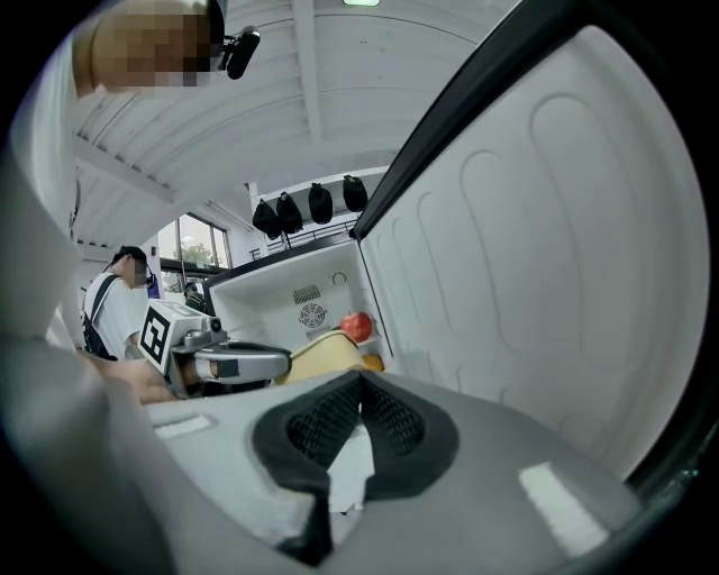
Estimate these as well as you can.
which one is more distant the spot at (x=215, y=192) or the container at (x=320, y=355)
The spot at (x=215, y=192).
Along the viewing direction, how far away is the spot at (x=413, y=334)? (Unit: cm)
25.1 cm.
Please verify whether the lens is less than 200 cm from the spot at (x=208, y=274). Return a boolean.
False
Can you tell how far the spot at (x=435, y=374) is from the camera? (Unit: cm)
21.7 cm.
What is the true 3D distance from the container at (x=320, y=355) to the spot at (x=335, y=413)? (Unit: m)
0.109 m.
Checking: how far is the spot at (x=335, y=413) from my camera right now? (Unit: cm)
7.3 cm.
